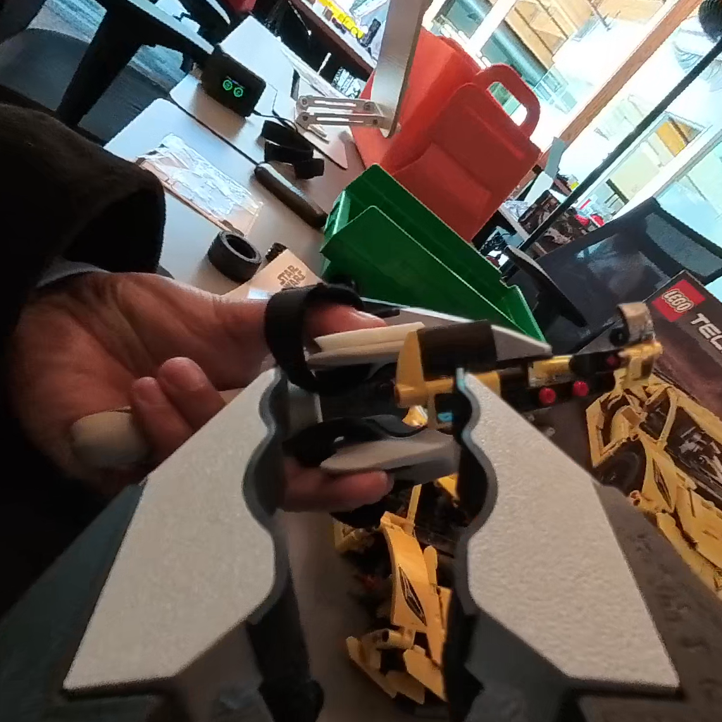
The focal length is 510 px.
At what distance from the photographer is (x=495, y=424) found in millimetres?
107

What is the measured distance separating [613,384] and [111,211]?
8.48 inches

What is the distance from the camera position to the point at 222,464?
96mm

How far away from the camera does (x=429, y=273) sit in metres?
0.573

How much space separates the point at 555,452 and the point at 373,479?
9.8cm

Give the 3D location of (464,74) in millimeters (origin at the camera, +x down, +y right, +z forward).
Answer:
(-530, 203, 1047)

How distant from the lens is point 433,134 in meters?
1.064

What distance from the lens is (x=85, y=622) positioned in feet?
0.216

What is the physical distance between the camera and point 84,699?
0.057m

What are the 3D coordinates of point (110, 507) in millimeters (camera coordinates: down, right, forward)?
(26, -43, 86)

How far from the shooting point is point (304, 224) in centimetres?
69.4

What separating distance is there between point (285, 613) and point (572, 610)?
0.041 meters

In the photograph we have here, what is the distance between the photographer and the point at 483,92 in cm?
102.7

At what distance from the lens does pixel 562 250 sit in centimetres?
152.2

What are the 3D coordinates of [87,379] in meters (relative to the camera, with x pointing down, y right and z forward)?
(0.009, -0.099, 0.190)
